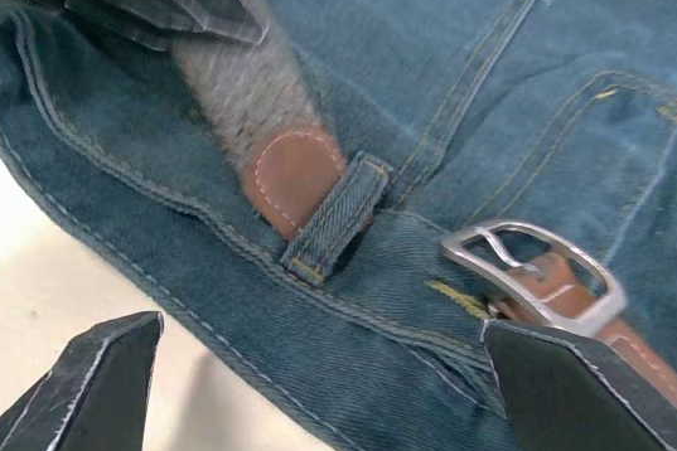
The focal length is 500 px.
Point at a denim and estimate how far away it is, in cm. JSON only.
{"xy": [521, 96], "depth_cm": 17.5}
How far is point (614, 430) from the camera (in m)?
0.067
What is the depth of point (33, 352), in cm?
12.1
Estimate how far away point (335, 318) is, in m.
0.123
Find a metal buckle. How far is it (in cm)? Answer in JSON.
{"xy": [604, 310], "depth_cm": 11.7}
